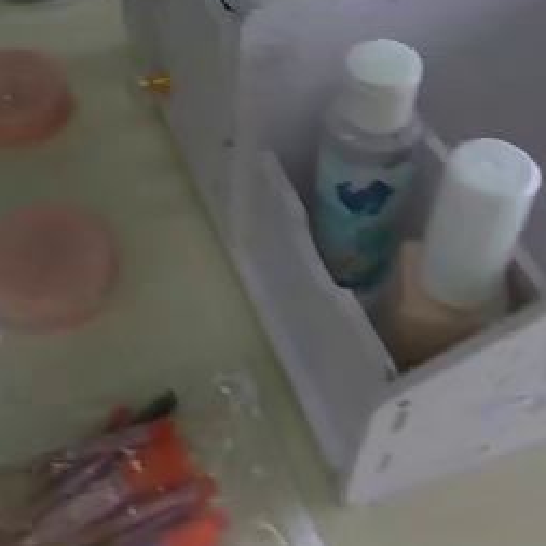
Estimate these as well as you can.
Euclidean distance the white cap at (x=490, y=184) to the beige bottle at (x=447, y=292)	38 mm
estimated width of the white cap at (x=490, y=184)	24 mm
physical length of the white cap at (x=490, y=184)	48 mm
